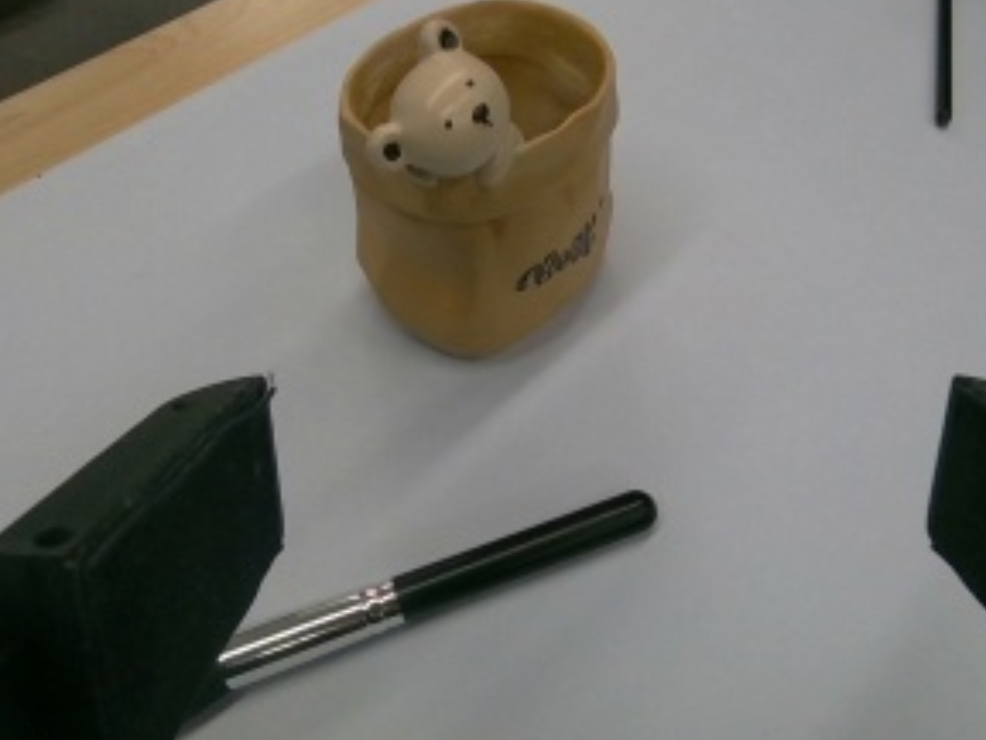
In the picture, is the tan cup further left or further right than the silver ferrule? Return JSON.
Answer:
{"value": "right"}
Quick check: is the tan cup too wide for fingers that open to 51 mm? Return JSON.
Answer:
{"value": true}
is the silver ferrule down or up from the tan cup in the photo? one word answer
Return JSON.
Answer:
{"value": "down"}
